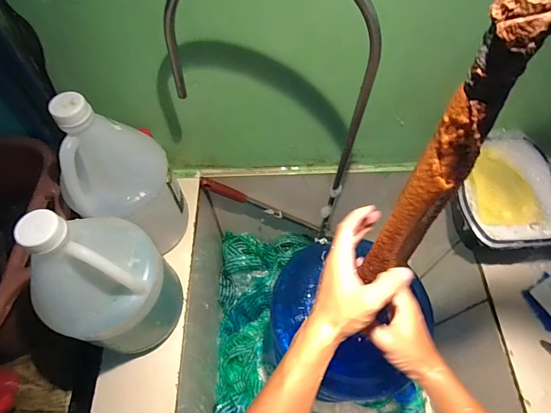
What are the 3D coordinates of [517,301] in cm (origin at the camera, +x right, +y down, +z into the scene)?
(38.3, 15.1, 58.5)

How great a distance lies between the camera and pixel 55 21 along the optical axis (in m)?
0.444

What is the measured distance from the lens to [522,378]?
0.537m

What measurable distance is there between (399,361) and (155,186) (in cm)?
38.2

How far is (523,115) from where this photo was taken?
661 millimetres

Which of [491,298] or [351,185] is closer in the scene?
[491,298]

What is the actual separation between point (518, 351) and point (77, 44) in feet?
2.547

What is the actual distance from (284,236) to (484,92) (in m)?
0.745

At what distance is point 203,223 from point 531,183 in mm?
680

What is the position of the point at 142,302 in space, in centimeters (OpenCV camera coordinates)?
(-15.8, 11.4, 41.5)

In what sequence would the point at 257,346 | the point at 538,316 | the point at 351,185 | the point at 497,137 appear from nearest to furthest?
the point at 538,316
the point at 497,137
the point at 351,185
the point at 257,346

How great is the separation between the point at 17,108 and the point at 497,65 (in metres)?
0.655

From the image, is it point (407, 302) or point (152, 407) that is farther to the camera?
point (152, 407)

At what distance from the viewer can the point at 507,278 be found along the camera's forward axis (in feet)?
1.953

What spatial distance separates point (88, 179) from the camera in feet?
1.480

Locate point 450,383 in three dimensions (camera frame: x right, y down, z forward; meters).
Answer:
(0.196, 0.198, 0.411)

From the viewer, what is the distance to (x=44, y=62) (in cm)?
47.4

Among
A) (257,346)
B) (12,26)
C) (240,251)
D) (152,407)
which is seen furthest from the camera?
(240,251)

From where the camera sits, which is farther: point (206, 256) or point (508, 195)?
point (206, 256)

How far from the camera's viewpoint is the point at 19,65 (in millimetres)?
472

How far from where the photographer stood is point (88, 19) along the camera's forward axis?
1.529 feet

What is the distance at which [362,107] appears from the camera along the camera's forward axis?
1.476 ft

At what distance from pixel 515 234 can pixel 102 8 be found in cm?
67.2
